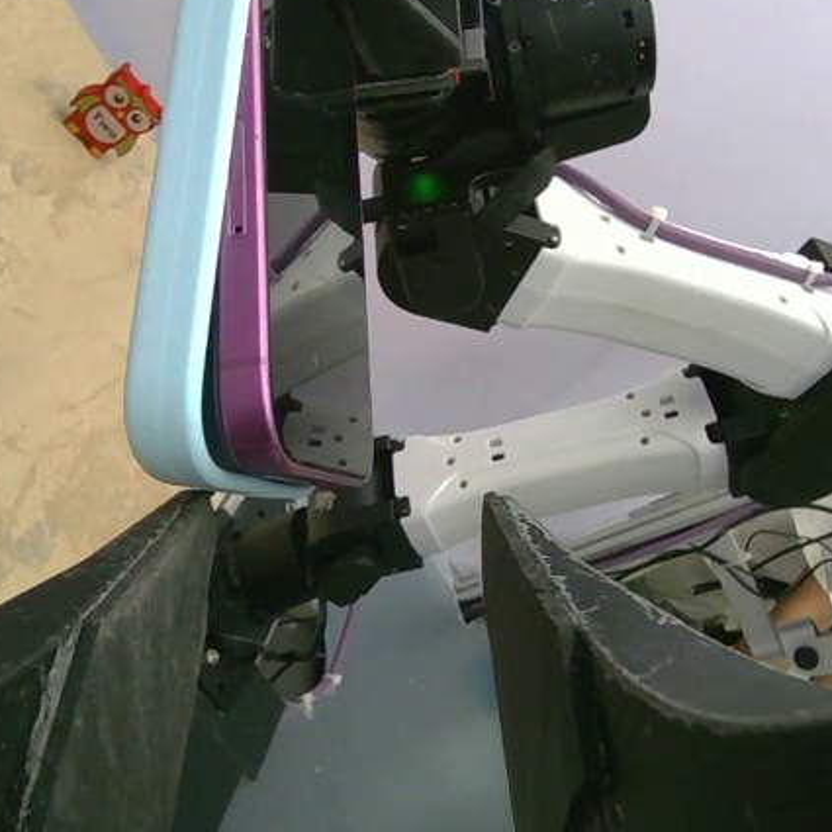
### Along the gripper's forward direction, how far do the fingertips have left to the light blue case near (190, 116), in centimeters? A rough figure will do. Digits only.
3

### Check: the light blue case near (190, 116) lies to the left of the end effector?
yep

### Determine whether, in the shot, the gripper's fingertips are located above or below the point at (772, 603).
above

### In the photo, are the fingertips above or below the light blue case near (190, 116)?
below

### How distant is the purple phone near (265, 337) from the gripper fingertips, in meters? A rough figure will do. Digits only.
0.04

